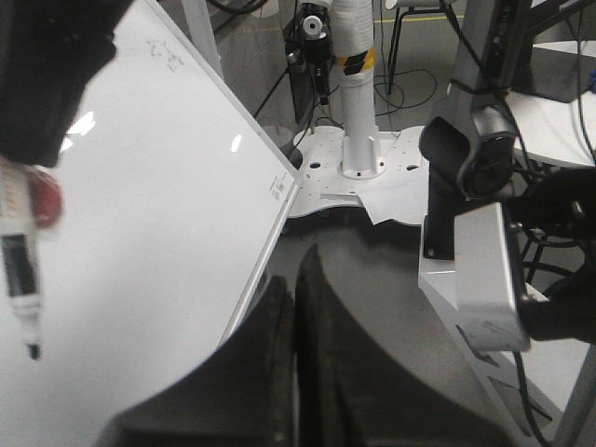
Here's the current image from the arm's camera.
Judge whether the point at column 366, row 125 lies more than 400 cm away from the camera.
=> No
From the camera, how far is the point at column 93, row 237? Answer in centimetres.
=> 49.7 cm
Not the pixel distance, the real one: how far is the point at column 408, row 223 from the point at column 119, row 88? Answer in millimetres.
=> 1249 mm
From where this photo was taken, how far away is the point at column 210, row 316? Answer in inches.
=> 23.0 in
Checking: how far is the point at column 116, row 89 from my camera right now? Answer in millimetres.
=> 586 mm
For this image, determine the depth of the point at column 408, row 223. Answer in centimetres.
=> 165.0 cm
